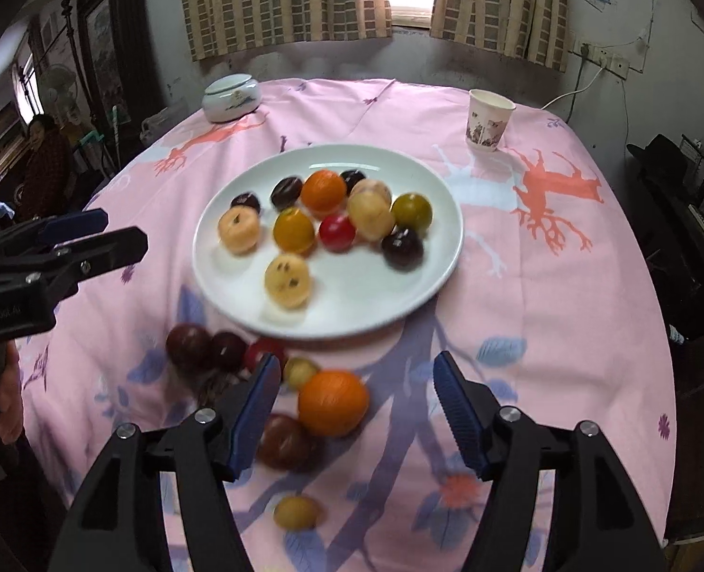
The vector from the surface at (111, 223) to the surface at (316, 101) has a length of 45.0 cm.
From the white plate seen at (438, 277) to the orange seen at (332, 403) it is 11.7 cm.
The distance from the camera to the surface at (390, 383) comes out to 19.8 cm.
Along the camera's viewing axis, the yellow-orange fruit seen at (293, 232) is 24.1 cm out.
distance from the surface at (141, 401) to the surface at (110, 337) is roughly 9.3 cm
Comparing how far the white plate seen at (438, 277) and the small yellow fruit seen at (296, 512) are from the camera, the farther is the white plate.
